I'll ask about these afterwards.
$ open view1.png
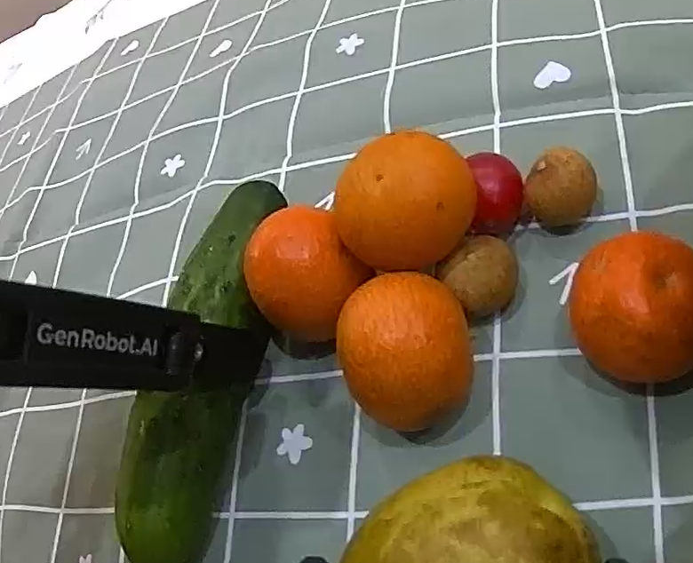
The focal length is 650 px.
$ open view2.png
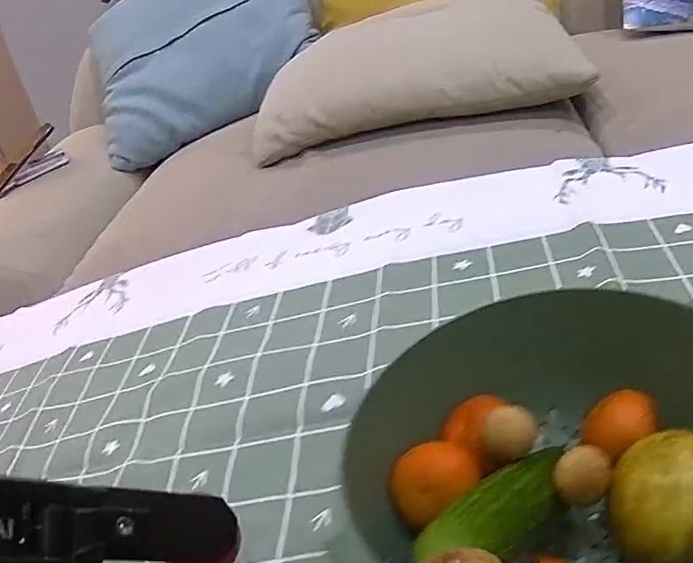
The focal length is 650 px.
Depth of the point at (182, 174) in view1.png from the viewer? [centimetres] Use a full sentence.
The camera sees the point at (182, 174) in view1.png at a depth of 32.9 centimeters.

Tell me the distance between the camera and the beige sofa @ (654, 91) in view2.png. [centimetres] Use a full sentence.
Looking through the camera, the beige sofa @ (654, 91) in view2.png is about 76.7 centimeters away.

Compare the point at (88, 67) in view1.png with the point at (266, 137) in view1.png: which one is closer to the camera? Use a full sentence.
Weighing the point at (88, 67) in view1.png against the point at (266, 137) in view1.png for camera distance, the nearer is the point at (266, 137) in view1.png.

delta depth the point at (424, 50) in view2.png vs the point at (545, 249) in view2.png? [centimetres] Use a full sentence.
The point at (424, 50) in view2.png sits deeper in the scene than the point at (545, 249) in view2.png, by 32.2 centimeters.

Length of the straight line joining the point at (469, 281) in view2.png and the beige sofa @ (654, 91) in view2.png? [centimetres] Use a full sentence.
The point at (469, 281) in view2.png and the beige sofa @ (654, 91) in view2.png are 45.4 centimeters apart.

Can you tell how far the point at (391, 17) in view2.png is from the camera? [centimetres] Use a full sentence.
By my estimate, the point at (391, 17) in view2.png is 102.8 centimeters from the camera.

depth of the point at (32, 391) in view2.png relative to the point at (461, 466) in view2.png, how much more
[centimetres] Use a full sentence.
The difference in camera distance, the point at (32, 391) in view2.png minus the point at (461, 466) in view2.png, is 33.0 centimeters.

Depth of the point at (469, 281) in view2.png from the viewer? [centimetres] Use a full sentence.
The estimated depth of the point at (469, 281) in view2.png from the camera is 52.2 centimeters.

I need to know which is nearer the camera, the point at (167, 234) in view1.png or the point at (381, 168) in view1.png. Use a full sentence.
Looking at the point at (167, 234) in view1.png and the point at (381, 168) in view1.png, the camera sits closer to the point at (381, 168) in view1.png.

